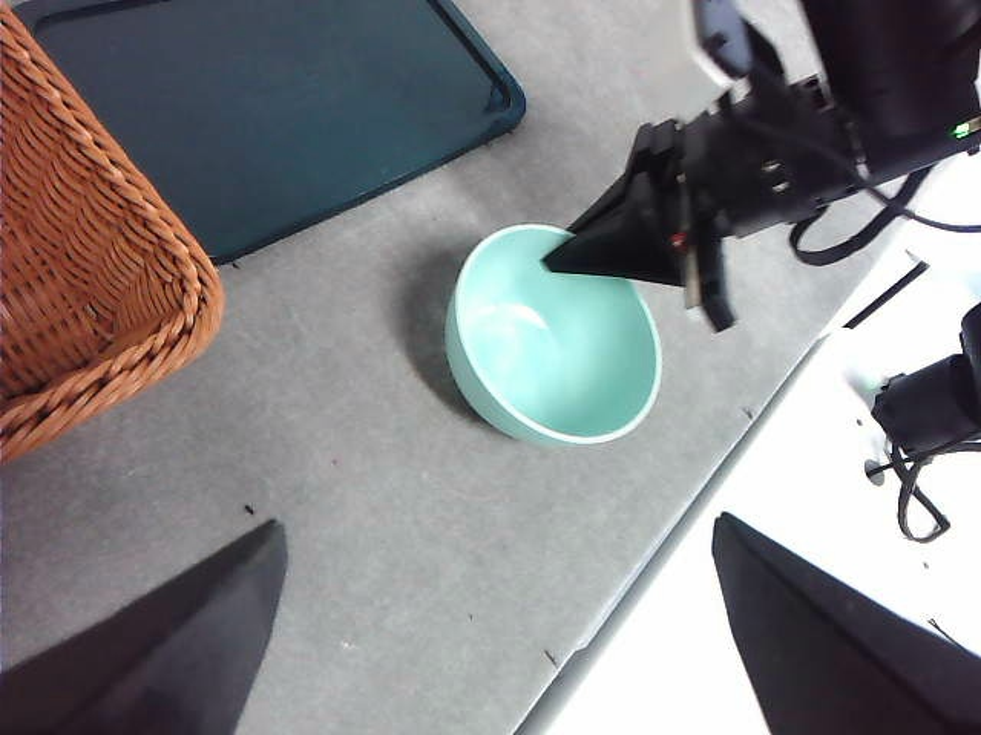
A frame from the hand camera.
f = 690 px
which way to nudge the arm for the bowl at 554,352, left or right
A: left
B: right

B

Should the TCP slide left or right to align with the brown wicker basket at 111,291?
A: left
B: right

A

Compute the distance along the gripper's forward axis from the finger tips to the bowl at 554,352.
A: 10.9 inches
B: 7.1 inches

A

Depth to the brown wicker basket at 111,291, please.
A: 11.5 inches
B: 6.7 inches

A

